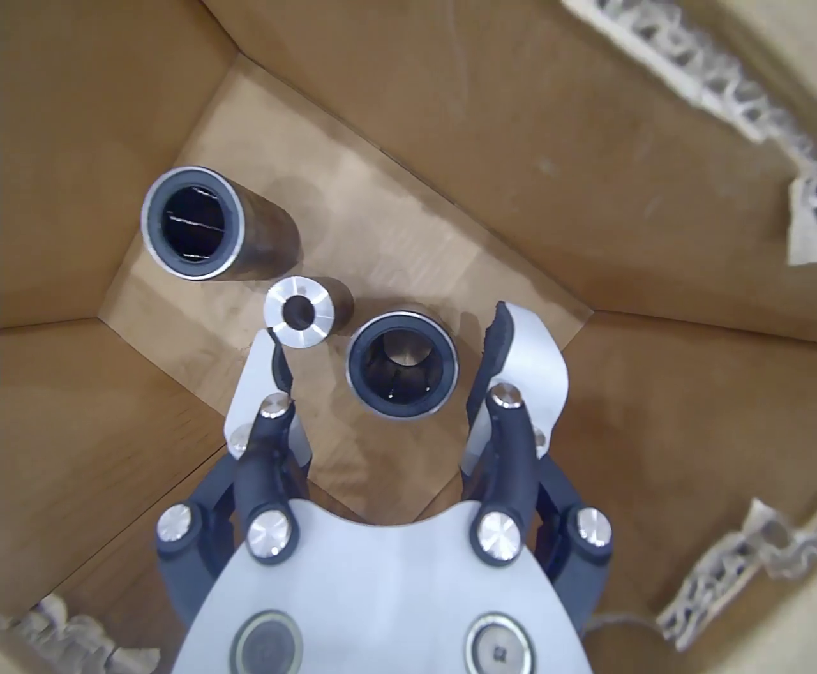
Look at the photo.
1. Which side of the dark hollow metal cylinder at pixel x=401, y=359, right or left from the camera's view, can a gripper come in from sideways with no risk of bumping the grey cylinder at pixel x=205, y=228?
right
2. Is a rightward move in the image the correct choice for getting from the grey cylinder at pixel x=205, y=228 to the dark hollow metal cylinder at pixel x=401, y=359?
yes
